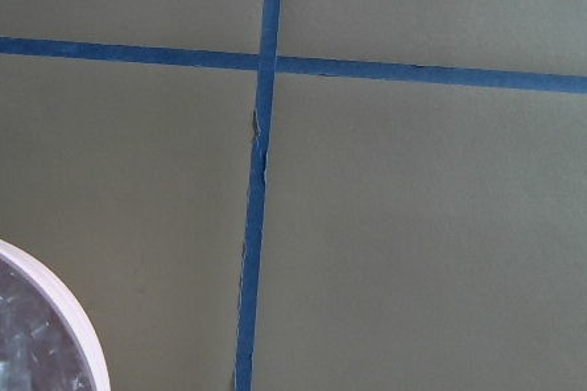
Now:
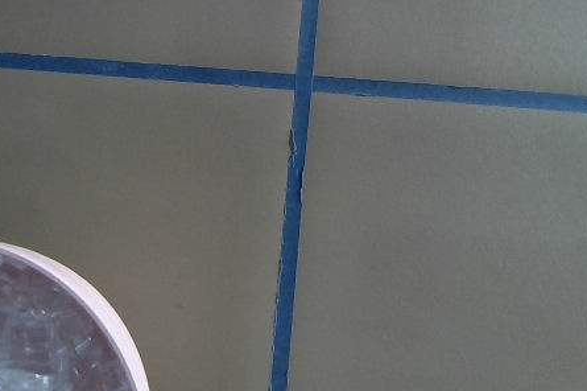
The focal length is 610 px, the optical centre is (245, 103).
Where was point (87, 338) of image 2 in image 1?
[45, 323]
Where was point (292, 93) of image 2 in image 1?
[255, 73]
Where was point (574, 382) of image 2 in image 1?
[537, 359]
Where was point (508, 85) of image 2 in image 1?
[471, 64]
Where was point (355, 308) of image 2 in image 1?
[320, 289]
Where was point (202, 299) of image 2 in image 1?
[165, 283]
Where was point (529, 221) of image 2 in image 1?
[492, 199]
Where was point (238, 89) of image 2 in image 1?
[200, 70]
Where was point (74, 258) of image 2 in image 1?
[34, 243]
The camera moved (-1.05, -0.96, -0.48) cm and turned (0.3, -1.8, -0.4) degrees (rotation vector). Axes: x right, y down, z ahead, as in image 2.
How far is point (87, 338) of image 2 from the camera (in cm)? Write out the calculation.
In image 1: (45, 323)
Lens distortion: small
Without the rotation = (45, 323) rotated by (-0.3, 1.8, 0.4) degrees = (64, 323)
Parallax in x = 64 - 87 = -23 px
Pixels from centre = 64 - 245 = -181 px
Depth = (focal length · move right - pixels from centre · move ahead) / parallax = (610 · (-1.05) - (-181) · (-0.48)) / (-23) = (-640.5 - 86.88) / (-23) = -727.38 / (-23) = 31.6 cm
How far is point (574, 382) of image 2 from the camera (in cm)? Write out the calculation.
In image 1: (537, 359)
Lens distortion: small
Without the rotation = (537, 359) rotated by (-0.3, 1.8, 0.4) degrees = (560, 369)
Parallax in x = 560 - 574 = -14 px
Pixels from centre = 560 - 245 = 315 px
Depth = (focal length · move right - pixels from centre · move ahead) / parallax = (610 · (-1.05) - 315 · (-0.48)) / (-14) = (-640.5 - (-151.2)) / (-14) = -489.3 / (-14) = 35.0 cm
